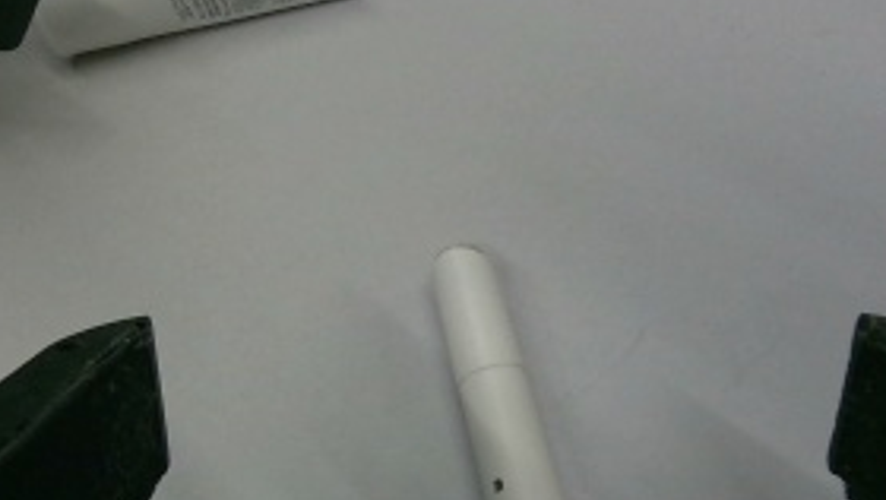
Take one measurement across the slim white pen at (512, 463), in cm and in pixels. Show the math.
True size ≈ 1.2 cm
Opposite edges: (478, 472), (549, 454)
Apparent size = √((549 − 478)² + (472 − 454)²) = 73 px
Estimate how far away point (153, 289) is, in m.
0.15
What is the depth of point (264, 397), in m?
0.14
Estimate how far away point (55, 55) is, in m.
0.20
